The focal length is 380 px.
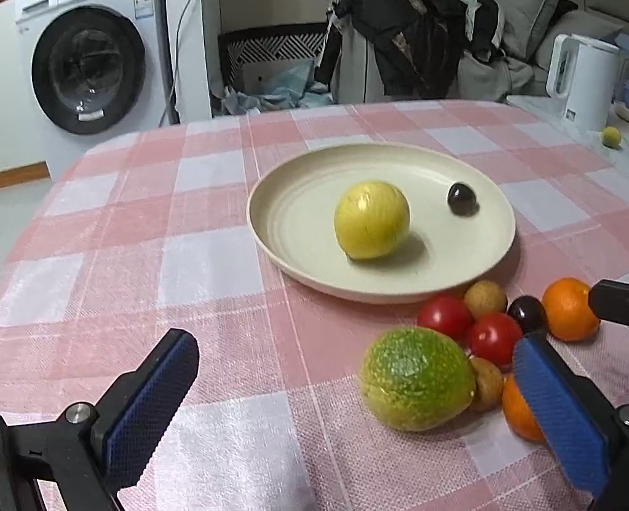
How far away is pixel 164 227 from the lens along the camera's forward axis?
0.300 meters

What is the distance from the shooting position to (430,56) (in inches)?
37.35

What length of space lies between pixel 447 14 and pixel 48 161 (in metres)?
1.580

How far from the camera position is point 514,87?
106.9 centimetres

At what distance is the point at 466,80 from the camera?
105.3cm

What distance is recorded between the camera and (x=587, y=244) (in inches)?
10.09

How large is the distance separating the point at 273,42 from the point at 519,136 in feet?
4.946

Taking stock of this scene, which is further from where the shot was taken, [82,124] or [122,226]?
[82,124]

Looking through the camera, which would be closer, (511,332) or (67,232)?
(511,332)

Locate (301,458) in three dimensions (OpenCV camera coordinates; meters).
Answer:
(-0.008, 0.093, 0.156)

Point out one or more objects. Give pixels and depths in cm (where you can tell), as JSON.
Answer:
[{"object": "small dark plum", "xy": [463, 198], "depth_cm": 27.9}, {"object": "green fruit", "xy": [418, 379], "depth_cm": 13.8}, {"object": "washing machine", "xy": [88, 68], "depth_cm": 118.2}, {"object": "yellow fruit", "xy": [371, 219], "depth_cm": 22.8}, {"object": "white kettle", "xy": [583, 81], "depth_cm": 64.9}, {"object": "cream plate", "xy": [298, 261]}]

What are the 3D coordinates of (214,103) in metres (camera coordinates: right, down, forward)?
(-0.384, -0.558, 1.303)

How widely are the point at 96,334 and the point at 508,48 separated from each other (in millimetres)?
1431

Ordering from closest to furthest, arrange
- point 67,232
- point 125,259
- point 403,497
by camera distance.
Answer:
point 403,497 < point 125,259 < point 67,232

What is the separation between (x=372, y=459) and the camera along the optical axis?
15.4cm

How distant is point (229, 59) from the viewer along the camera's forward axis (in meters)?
1.544

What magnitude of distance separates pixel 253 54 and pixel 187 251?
5.377ft

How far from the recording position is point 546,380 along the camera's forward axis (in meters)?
0.083
